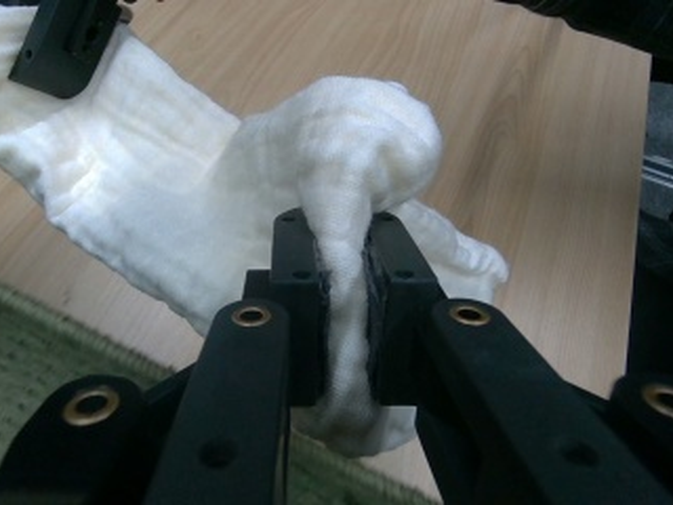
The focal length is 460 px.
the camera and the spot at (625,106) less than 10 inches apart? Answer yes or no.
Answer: No.
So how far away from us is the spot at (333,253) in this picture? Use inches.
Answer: 3.8 inches.
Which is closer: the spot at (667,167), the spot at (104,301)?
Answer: The spot at (104,301).
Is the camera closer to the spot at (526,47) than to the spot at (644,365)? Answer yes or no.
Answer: No.
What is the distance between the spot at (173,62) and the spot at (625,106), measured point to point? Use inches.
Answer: 16.6 inches.
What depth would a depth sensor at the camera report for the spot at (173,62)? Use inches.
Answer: 16.4 inches.
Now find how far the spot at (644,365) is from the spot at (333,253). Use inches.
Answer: 16.0 inches.
